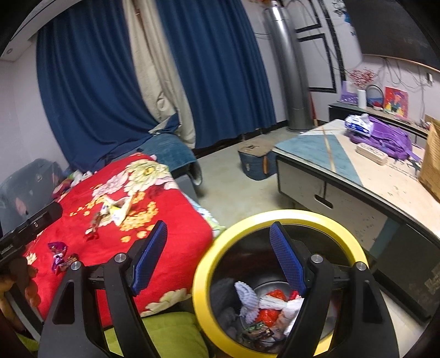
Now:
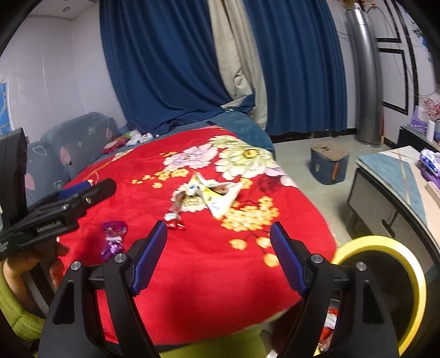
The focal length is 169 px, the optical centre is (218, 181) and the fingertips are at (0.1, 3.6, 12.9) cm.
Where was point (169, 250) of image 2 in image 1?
[86, 252]
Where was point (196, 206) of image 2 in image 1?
[108, 221]
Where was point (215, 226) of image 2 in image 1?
[115, 231]
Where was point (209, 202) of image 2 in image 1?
[113, 215]
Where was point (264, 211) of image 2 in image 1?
[149, 213]
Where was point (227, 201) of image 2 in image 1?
[123, 211]
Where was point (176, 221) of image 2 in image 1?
[92, 233]
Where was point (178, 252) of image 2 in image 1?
[91, 253]
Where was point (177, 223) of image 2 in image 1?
[93, 234]
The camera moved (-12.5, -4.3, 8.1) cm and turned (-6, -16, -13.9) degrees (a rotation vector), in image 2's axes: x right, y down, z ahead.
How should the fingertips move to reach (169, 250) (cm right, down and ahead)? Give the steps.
Match in image 1: (86, 252)
Lens distortion: too large to triangulate
Depth by eye ≈ 21.2 cm
Right of the camera ≈ -6.8 cm
Down from the camera ≈ 9.5 cm
From the fingertips = (right, down, depth) - fingertips = (-6.8, 9.5, 21.2) - (0.1, 3.6, 12.9) = (-6.9, 5.9, 8.3) cm
Would closing now pinch that exact spot? no
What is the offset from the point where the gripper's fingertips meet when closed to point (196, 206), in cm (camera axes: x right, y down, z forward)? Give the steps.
Match in image 1: (108, 221)
Lens distortion: too large to triangulate
Depth by eye ≈ 29.8 cm
Right of the camera ≈ -4.0 cm
Down from the camera ≈ 4.6 cm
From the fingertips = (right, down, depth) - fingertips = (-4.0, 4.6, 29.8) - (0.1, 3.6, 12.9) = (-4.1, 1.0, 16.9) cm
Would closing now pinch that exact spot? no
